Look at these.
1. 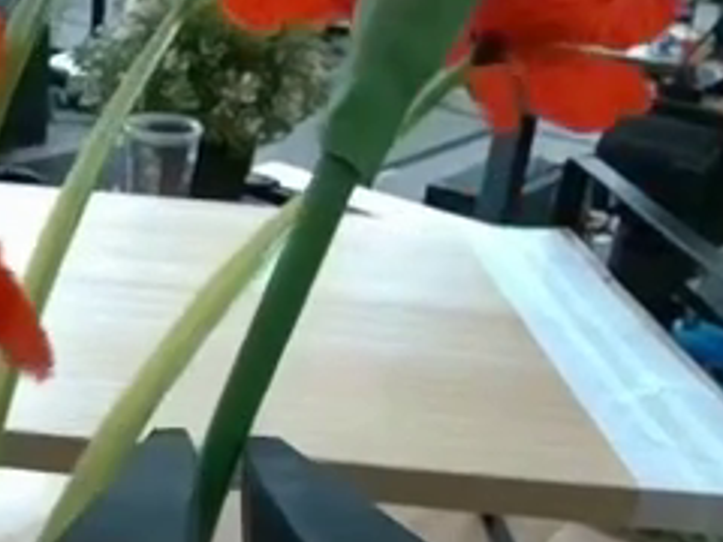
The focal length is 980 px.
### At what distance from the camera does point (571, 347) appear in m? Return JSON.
{"answer_m": 0.334}

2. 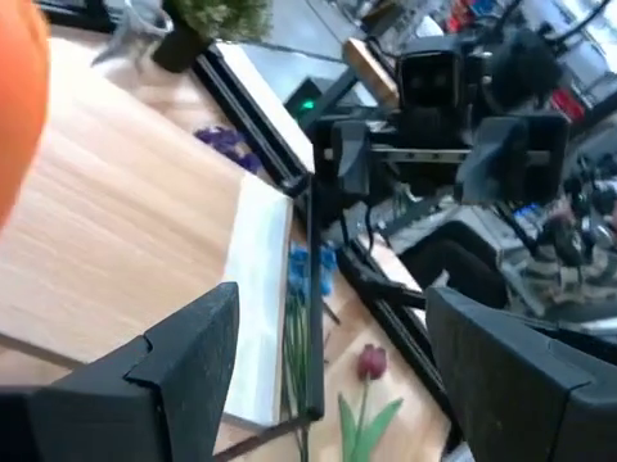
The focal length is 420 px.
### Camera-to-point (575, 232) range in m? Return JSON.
{"answer_m": 1.363}

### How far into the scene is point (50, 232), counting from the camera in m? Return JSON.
{"answer_m": 0.202}

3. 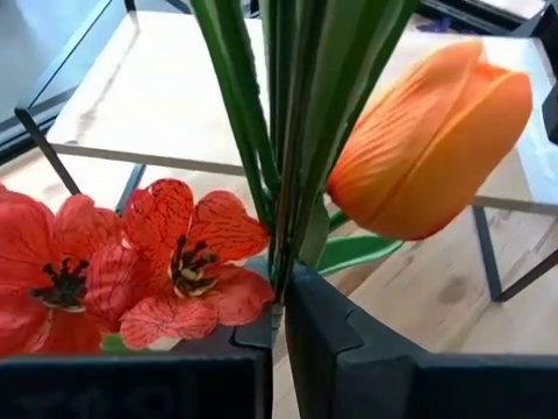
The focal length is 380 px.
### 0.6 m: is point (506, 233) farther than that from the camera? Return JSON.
{"answer": false}

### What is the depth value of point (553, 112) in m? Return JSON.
{"answer_m": 0.180}

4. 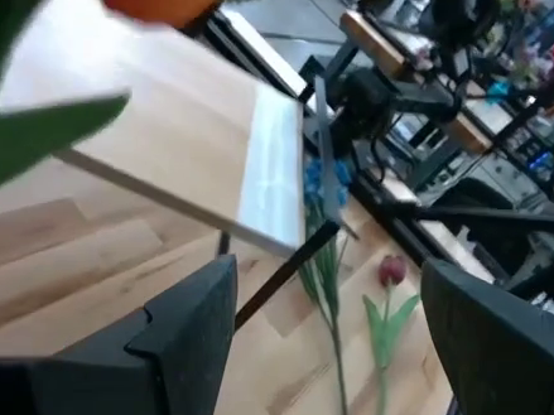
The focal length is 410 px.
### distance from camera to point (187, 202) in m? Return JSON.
{"answer_m": 0.240}

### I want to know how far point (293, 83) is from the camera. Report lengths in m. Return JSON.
{"answer_m": 0.794}

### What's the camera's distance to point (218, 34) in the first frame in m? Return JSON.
{"answer_m": 0.686}

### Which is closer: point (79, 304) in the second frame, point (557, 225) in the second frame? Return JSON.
{"answer": "point (79, 304) in the second frame"}

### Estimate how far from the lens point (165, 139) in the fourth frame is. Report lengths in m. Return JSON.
{"answer_m": 0.264}

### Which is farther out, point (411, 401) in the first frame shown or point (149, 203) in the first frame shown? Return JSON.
{"answer": "point (149, 203) in the first frame shown"}

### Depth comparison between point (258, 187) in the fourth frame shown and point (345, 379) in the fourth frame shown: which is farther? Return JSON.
{"answer": "point (345, 379) in the fourth frame shown"}

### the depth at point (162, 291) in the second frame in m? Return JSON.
{"answer_m": 0.226}

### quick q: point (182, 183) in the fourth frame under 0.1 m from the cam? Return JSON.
{"answer": false}

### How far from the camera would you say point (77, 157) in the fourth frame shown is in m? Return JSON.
{"answer_m": 0.221}

